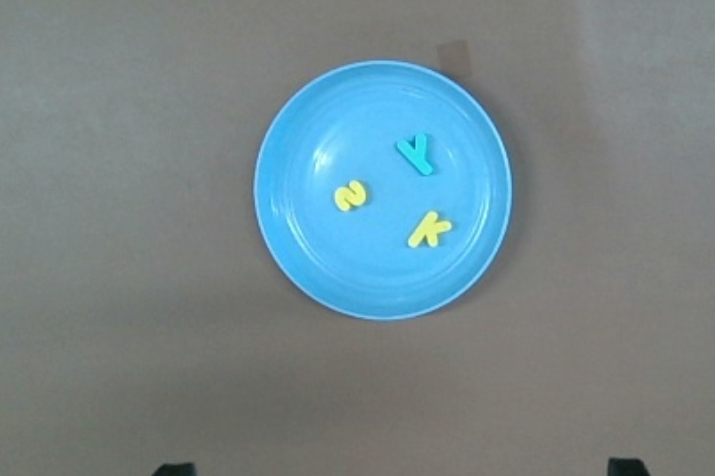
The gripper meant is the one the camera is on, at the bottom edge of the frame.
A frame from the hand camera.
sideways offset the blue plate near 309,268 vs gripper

4.0 inches left.

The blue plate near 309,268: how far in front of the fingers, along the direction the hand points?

15.1 inches.

